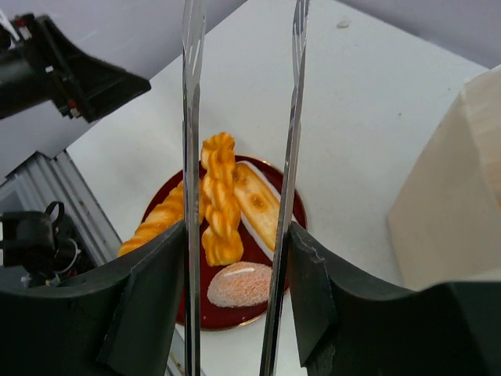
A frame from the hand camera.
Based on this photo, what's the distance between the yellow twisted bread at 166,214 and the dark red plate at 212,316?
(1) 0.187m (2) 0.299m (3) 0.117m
(1)
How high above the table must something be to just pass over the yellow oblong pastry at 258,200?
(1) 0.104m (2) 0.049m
(2)
